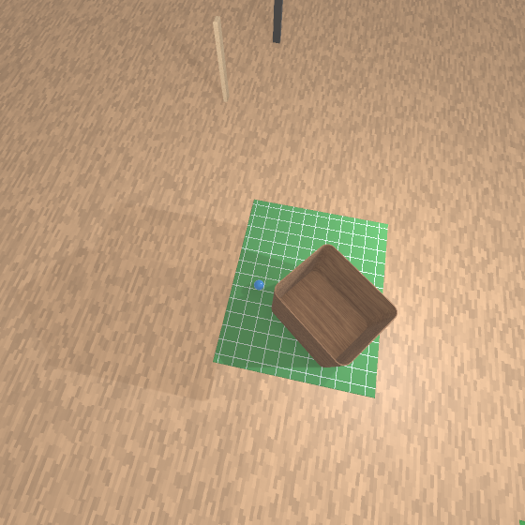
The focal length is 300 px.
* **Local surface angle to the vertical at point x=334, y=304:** 90°
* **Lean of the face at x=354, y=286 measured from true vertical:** 0°
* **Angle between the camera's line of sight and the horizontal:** 70°
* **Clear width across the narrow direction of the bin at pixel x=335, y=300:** 24 cm
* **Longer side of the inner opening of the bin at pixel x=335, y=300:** 30 cm
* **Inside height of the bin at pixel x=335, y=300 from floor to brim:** 27 cm
